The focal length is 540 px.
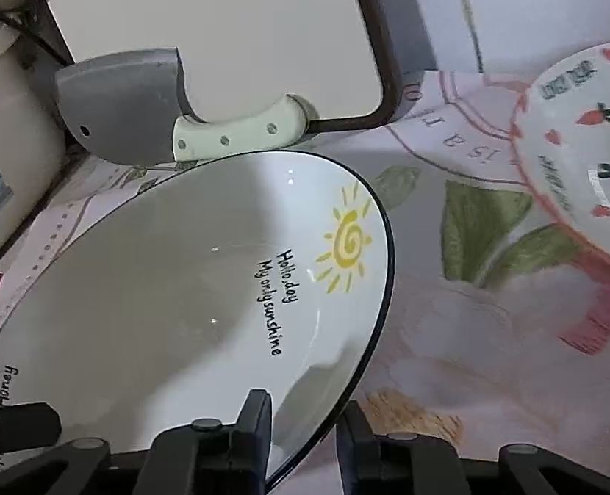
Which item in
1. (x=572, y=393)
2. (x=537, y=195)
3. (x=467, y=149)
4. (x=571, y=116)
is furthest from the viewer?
(x=467, y=149)

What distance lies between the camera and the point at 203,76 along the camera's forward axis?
1.247 ft

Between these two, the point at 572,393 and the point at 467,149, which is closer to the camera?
the point at 572,393

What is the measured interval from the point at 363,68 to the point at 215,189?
0.143 meters

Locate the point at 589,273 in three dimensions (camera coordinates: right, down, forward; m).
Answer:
(0.123, 0.010, 0.214)

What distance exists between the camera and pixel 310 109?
35.9 cm

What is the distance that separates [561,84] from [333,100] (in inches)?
5.74

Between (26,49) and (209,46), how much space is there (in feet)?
0.659

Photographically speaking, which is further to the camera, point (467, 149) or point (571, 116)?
point (467, 149)

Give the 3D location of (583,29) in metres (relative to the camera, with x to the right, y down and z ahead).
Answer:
(0.177, -0.142, 0.297)

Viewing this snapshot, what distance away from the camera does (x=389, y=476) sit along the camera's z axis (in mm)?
91

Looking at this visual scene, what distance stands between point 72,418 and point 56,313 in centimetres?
5.5

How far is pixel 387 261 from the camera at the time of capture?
15.6cm

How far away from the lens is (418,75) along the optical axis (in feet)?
1.187

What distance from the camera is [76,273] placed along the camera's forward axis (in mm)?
238

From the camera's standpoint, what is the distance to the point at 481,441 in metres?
0.182

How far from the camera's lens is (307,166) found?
21.4cm

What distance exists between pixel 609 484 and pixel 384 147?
0.897 feet

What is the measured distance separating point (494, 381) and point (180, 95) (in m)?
0.306

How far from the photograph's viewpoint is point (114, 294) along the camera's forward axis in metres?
0.233

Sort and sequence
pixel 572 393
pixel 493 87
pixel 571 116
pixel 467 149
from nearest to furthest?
1. pixel 572 393
2. pixel 571 116
3. pixel 467 149
4. pixel 493 87

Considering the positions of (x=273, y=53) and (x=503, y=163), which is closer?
(x=503, y=163)

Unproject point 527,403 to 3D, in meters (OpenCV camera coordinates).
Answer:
(0.083, 0.057, 0.185)
